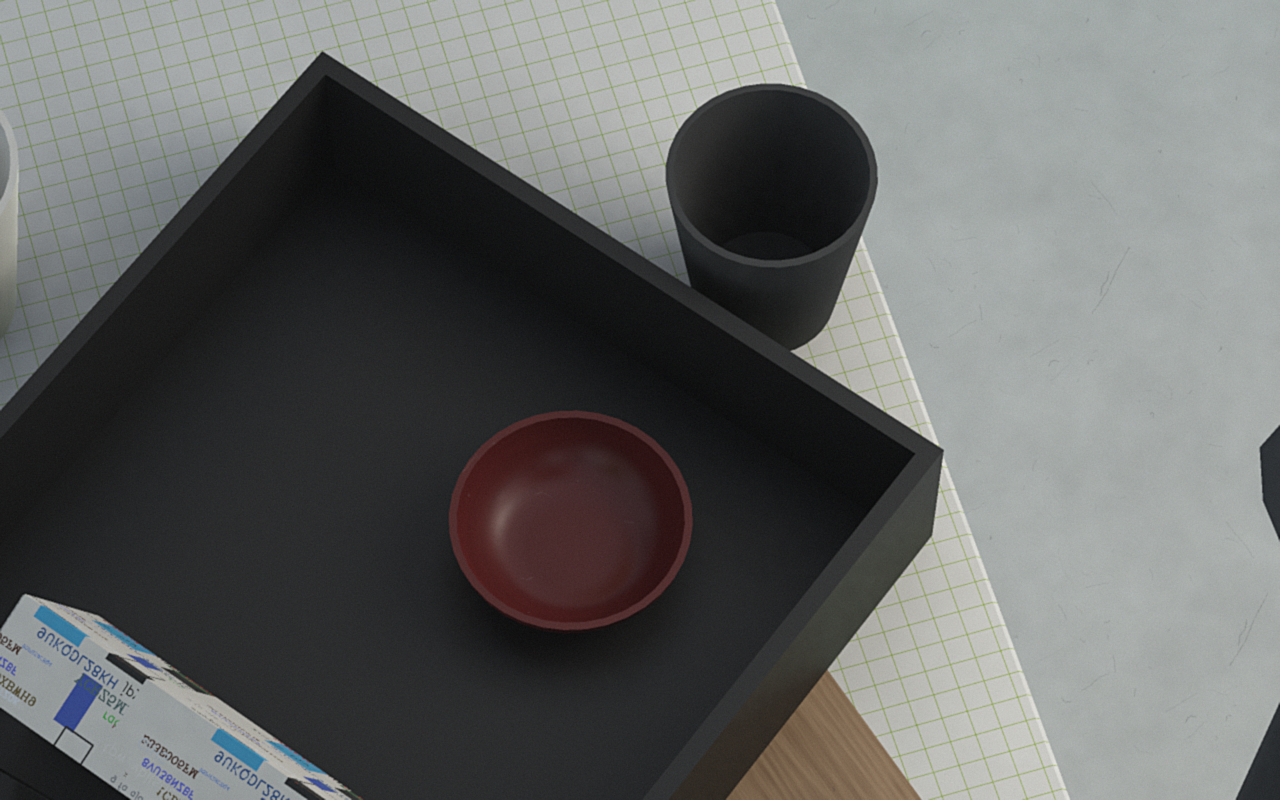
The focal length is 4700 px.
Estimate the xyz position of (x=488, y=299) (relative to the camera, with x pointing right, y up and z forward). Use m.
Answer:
(-0.061, 0.041, 1.899)

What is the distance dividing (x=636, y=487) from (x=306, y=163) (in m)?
0.19

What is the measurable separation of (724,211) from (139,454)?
25.4 cm

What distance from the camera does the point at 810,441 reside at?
1839mm

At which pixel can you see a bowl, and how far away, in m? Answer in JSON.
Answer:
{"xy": [570, 521], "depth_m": 1.849}

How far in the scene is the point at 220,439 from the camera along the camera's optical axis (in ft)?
6.13

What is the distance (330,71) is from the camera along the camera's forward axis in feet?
6.12

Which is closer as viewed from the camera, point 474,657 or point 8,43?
point 474,657

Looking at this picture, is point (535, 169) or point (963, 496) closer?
point (535, 169)

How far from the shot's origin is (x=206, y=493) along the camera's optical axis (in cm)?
185.8

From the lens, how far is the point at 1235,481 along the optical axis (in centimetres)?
277.9

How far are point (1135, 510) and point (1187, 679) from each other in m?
0.11

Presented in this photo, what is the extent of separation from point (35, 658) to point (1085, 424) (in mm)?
1172

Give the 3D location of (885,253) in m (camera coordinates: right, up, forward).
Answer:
(0.149, 0.089, 2.849)

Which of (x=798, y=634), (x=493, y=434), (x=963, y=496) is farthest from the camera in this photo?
(x=963, y=496)

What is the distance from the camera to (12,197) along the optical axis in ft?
5.92

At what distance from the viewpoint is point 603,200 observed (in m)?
1.93

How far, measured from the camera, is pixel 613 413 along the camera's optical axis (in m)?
1.88
